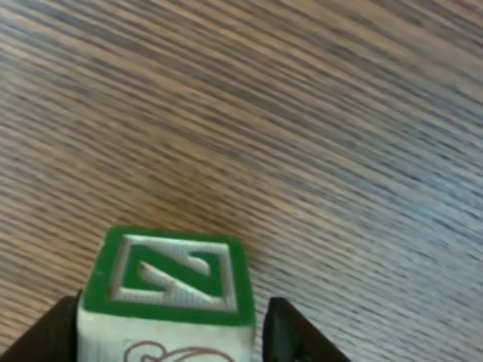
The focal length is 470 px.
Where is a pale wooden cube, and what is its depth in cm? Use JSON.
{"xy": [165, 312], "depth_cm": 7.9}
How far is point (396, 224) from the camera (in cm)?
10.2
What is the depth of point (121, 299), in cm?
8.2
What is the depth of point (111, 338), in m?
0.078
